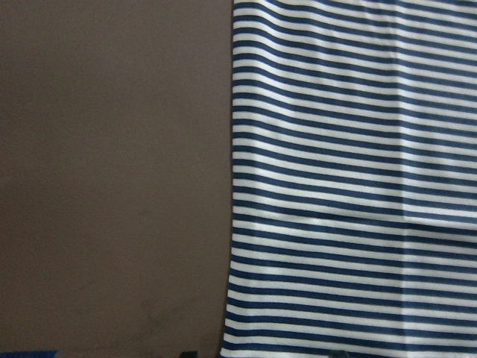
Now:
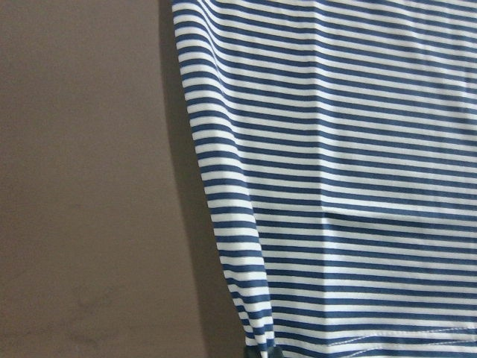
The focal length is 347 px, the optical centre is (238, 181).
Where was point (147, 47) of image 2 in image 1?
[219, 44]
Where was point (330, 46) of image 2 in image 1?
[413, 41]
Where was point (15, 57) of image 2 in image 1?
[83, 55]
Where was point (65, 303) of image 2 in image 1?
[135, 315]
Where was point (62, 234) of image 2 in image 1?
[132, 241]
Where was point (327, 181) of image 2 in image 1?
[410, 188]
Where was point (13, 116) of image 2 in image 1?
[82, 117]
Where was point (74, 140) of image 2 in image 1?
[144, 142]
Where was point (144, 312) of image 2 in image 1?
[216, 327]
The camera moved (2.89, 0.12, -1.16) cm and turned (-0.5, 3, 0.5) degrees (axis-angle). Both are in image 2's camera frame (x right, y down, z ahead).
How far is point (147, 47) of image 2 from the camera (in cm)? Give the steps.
Same point in image 1: (219, 44)
Lens distortion: small
Without the rotation = (219, 44) rotated by (0.5, -3, -0.5) degrees = (199, 40)
Parallax in x = 199 - 147 = 52 px
Pixels from centre = 199 - 238 = -39 px
Depth = (focal length × move right - pixels from centre × move ahead) / parallax = (347 × 2.89 - (-39) × (-1.16)) / 52 = (1002.83 - 45.24) / 52 = 957.59 / 52 = 18.4 cm
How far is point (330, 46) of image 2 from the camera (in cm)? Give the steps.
Same point in image 1: (413, 41)
Lens distortion: small
Without the rotation = (413, 41) rotated by (0.5, -3, -0.5) degrees = (390, 40)
Parallax in x = 390 - 330 = 60 px
Pixels from centre = 390 - 238 = 152 px
Depth = (focal length × move right - pixels from centre × move ahead) / parallax = (347 × 2.89 - 152 × (-1.16)) / 60 = (1002.83 - (-176.32)) / 60 = 1179.15 / 60 = 19.7 cm
